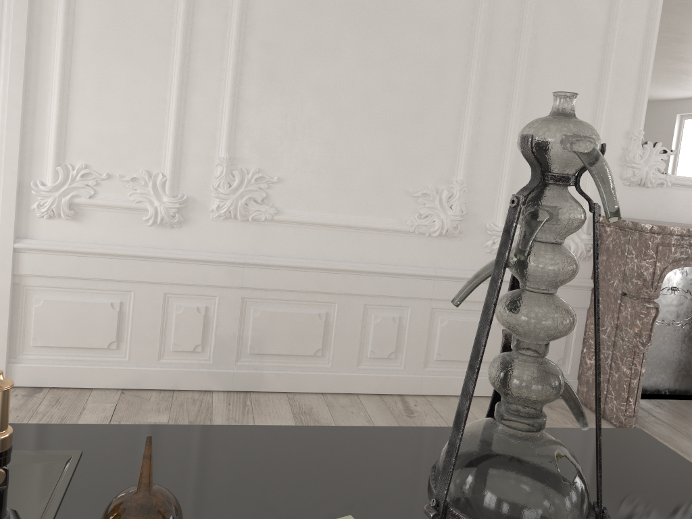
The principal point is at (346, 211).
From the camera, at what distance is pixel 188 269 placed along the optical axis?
3.35 meters

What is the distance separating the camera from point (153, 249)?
330 centimetres

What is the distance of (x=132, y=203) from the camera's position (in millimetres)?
3248

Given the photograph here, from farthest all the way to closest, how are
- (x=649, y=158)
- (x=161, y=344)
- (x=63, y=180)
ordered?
(x=649, y=158), (x=161, y=344), (x=63, y=180)

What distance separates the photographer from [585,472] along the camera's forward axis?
1125 millimetres

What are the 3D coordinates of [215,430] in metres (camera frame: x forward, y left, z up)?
(1.13, 0.25, -0.41)

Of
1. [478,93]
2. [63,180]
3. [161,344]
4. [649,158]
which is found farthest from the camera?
[649,158]

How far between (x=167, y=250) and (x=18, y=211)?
79cm

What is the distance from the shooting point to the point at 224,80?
3.30 m

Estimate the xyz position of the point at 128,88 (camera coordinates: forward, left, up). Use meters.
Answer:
(3.20, 1.17, 0.66)

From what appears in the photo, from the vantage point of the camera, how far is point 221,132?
3.32m

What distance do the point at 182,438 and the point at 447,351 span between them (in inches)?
113

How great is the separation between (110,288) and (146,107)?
3.33 ft

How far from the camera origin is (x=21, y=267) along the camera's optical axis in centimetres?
317

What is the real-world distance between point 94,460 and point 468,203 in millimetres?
2995

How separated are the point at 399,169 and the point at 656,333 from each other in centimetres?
228

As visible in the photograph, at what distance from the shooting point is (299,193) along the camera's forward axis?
3465 mm

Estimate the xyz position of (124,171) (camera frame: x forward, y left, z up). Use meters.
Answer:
(3.25, 1.21, 0.22)

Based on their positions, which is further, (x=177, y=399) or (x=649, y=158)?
(x=649, y=158)

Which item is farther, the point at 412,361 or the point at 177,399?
the point at 412,361

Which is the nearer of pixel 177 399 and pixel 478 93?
pixel 177 399

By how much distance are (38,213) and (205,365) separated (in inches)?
48.5

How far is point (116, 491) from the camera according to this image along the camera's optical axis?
901 mm
